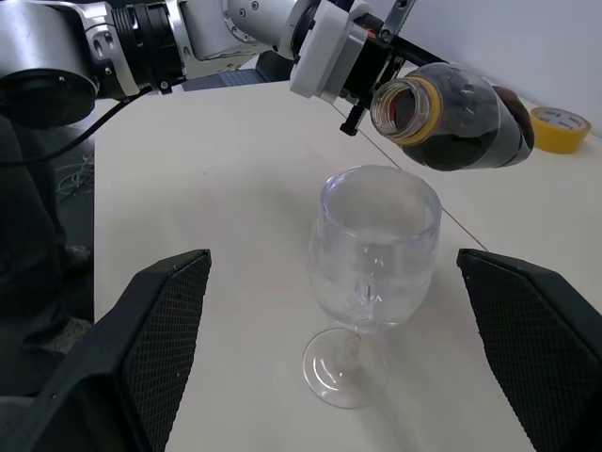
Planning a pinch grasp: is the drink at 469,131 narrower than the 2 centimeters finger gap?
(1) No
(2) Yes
1
